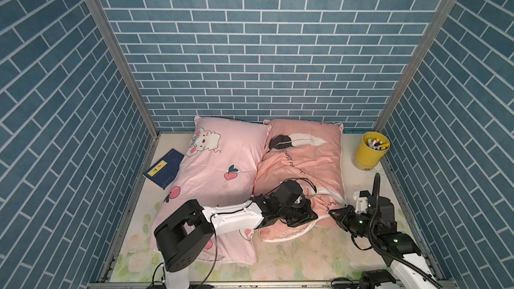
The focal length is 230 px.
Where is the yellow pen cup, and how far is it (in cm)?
(373, 147), 99.0 cm
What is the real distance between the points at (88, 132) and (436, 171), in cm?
123.3
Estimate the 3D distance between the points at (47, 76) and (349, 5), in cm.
95.4
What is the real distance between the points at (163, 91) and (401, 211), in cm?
116.0
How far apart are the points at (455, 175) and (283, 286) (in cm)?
68.9
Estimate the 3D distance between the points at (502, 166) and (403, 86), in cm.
52.7
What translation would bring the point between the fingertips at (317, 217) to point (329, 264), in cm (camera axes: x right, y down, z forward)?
4.8, 17.2, 2.1
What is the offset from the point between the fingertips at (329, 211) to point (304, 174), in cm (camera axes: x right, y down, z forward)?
-6.2, -11.9, 13.0
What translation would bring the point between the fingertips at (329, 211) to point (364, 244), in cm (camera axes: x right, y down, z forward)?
14.5, 13.5, 5.0
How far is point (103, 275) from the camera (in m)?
0.839
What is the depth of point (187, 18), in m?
0.834
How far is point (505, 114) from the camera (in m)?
0.615
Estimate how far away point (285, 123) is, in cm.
115.6
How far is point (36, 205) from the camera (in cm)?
59.3
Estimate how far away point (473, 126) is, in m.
0.709
